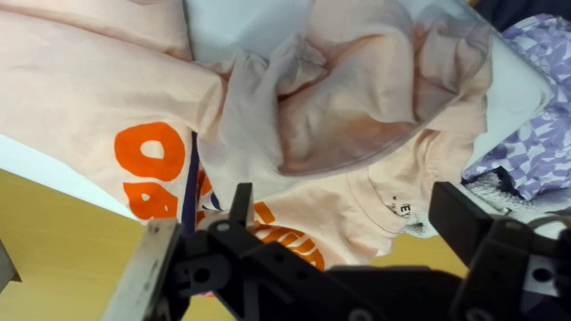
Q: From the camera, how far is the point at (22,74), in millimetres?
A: 186 millimetres
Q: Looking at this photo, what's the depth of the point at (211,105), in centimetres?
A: 19.7 centimetres
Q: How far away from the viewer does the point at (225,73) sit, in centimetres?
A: 19.3 centimetres
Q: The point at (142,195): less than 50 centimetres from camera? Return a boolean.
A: true
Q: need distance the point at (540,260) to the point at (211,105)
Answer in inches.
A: 6.7 inches
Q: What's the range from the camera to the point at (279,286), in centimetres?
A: 8.2 centimetres
